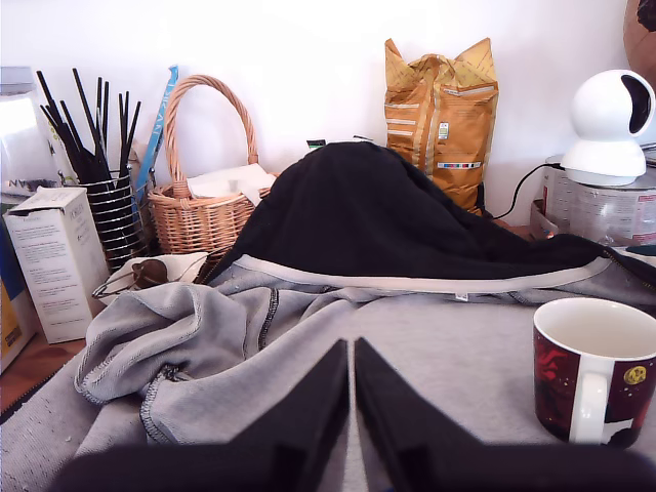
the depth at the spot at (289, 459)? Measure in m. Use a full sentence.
The depth of the spot at (289, 459) is 0.07 metres.
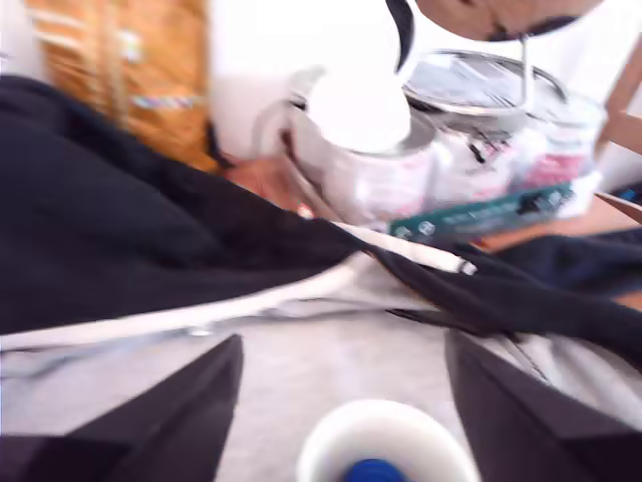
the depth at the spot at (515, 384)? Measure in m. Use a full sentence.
The depth of the spot at (515, 384) is 0.10 metres.
